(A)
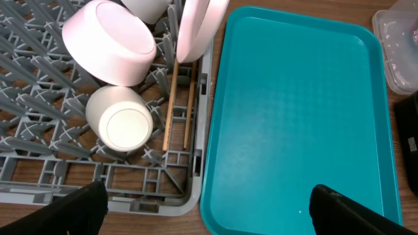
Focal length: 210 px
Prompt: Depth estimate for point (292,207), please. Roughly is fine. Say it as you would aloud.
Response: Three hundred twenty-two millimetres.

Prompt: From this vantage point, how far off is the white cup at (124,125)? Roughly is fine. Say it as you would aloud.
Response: Two hundred twenty-three millimetres.

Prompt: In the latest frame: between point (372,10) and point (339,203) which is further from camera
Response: Point (372,10).

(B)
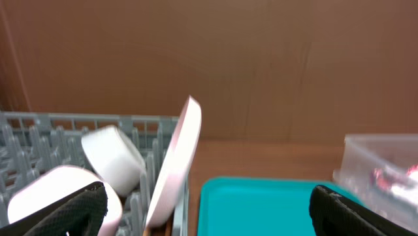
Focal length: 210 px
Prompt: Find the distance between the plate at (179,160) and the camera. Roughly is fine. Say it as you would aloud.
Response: Two hundred eighteen millimetres.

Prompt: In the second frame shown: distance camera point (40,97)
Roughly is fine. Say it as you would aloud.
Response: Five hundred sixty-eight millimetres.

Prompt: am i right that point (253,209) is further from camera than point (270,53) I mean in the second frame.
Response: No.

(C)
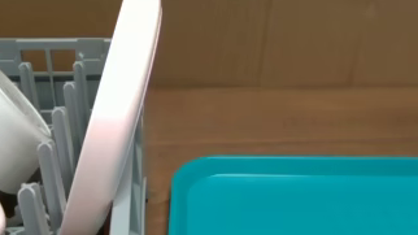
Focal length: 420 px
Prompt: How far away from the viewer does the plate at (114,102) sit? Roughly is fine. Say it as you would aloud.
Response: One hundred ninety-two millimetres.

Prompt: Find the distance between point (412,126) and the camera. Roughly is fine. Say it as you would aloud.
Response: Five hundred forty-six millimetres.

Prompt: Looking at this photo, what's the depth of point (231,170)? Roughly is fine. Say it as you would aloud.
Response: Four hundred twenty-four millimetres.

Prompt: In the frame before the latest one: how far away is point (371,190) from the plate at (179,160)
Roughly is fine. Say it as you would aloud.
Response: Four hundred millimetres.

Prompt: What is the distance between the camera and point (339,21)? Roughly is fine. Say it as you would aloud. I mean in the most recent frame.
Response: Six hundred three millimetres.

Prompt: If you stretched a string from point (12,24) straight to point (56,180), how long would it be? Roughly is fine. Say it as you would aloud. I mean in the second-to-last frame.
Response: Five hundred thirteen millimetres.

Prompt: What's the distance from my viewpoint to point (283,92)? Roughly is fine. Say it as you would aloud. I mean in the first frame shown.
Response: Three hundred seventy-eight millimetres.

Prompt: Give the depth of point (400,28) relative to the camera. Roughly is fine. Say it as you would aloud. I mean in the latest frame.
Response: Six hundred twenty millimetres.

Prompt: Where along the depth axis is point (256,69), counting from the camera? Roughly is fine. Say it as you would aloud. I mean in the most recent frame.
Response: Six hundred twenty-one millimetres.

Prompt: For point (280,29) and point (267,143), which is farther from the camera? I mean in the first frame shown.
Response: Point (280,29).

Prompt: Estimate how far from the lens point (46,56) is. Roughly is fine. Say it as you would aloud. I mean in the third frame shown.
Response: Four hundred sixty-nine millimetres.

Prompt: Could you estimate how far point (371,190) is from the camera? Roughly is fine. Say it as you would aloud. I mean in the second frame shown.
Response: Four hundred four millimetres.

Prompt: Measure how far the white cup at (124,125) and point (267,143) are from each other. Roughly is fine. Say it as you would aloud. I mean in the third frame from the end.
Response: Two hundred twenty-six millimetres.

